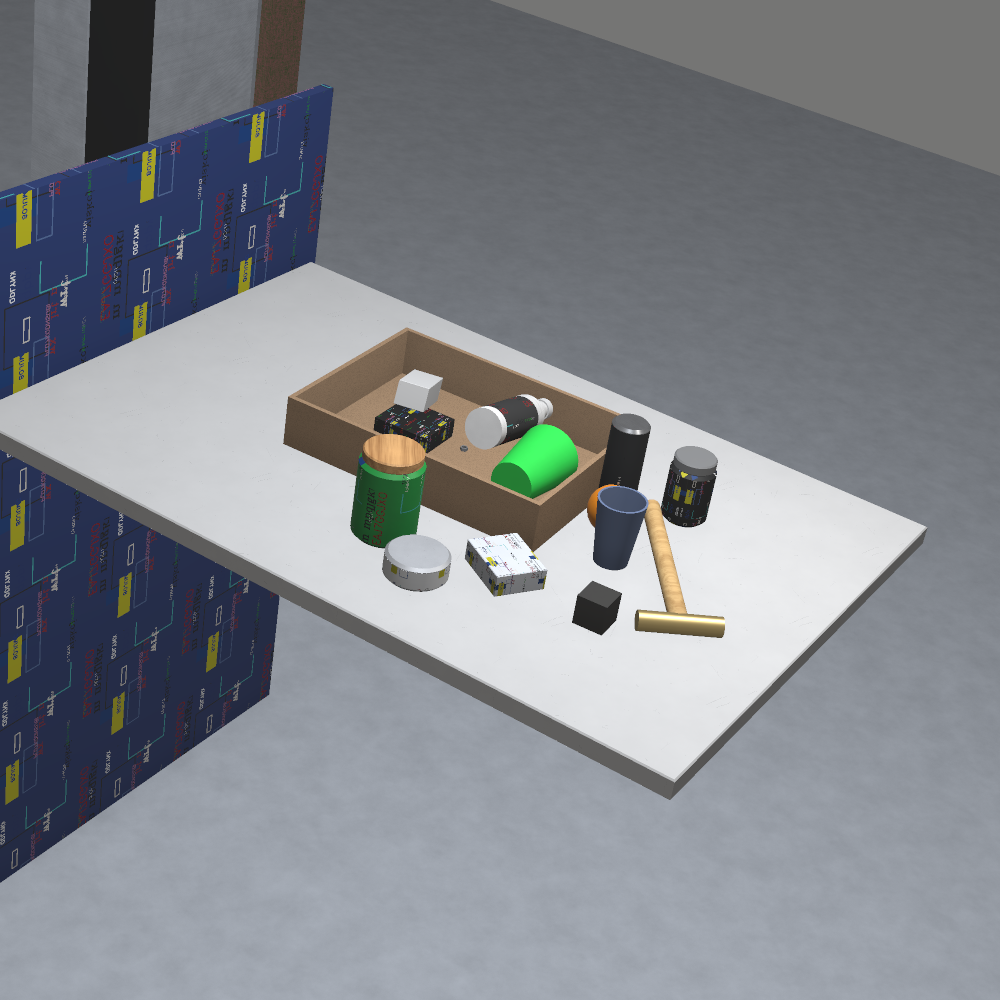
* **distance from camera to the jar located at (689, 486):** 260 cm.
* **viewer distance to pixel (417, 365):** 288 cm.
* **pixel (628, 386) depth estimate:** 497 cm.
* **depth to the cup located at (537, 462):** 258 cm.
